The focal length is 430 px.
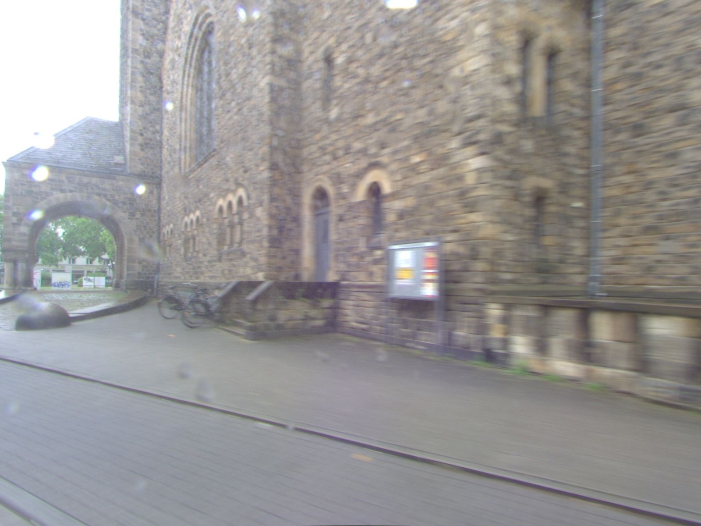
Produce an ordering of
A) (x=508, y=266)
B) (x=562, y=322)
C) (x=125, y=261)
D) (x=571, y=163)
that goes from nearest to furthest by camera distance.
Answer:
1. (x=562, y=322)
2. (x=508, y=266)
3. (x=571, y=163)
4. (x=125, y=261)

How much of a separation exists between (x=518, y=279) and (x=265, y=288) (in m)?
5.24

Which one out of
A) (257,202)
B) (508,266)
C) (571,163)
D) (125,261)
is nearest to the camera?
(508,266)

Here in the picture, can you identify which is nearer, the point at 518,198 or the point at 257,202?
the point at 518,198

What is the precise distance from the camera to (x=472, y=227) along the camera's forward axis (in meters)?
7.17

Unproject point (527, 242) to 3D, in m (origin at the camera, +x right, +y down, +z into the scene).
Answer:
(3.12, -0.35, 7.55)

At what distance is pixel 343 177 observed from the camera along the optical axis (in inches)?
419

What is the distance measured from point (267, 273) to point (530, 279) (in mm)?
6955

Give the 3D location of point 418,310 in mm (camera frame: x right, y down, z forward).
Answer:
(1280, 868, 8071)

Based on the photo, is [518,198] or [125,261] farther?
[125,261]

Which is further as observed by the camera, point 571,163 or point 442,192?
point 571,163

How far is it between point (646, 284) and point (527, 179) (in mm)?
2900

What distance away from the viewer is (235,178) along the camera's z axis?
46.9 feet

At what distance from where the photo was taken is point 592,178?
8.69 meters

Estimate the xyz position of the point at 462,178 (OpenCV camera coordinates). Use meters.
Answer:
(1.92, -1.40, 7.42)

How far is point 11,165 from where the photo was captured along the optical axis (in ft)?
71.1

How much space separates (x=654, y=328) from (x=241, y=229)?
1190 cm

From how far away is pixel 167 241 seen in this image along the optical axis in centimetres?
2408

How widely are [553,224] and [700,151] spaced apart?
249cm

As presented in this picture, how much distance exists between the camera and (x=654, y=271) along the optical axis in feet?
25.2

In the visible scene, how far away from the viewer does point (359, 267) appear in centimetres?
982

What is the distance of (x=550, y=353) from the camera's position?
606 centimetres

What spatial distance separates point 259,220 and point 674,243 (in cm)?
968
